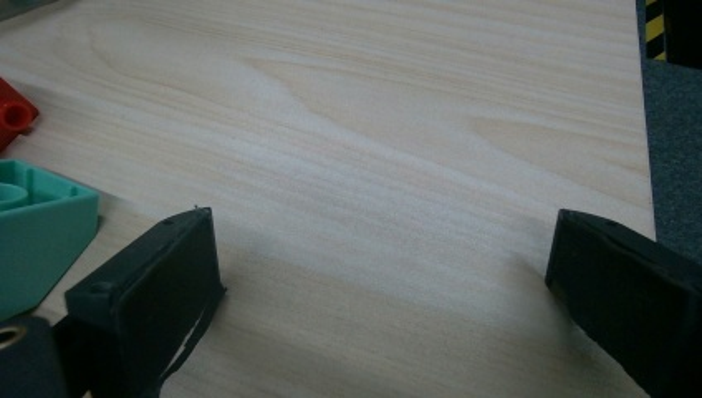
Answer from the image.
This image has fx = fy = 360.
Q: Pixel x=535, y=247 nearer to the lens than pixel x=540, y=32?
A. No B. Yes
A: B. Yes
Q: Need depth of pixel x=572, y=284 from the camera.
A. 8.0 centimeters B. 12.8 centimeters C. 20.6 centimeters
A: A. 8.0 centimeters
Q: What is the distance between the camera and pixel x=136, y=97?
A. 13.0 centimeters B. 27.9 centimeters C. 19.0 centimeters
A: A. 13.0 centimeters
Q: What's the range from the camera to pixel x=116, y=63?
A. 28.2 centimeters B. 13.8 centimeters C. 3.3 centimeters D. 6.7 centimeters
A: B. 13.8 centimeters
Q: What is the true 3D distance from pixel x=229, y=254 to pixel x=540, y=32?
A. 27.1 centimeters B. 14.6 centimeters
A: B. 14.6 centimeters
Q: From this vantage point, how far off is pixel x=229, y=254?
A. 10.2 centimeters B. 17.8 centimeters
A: A. 10.2 centimeters
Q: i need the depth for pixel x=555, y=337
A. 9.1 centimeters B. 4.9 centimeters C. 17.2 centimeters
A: A. 9.1 centimeters
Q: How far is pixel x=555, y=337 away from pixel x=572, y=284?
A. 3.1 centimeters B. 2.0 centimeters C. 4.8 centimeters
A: B. 2.0 centimeters
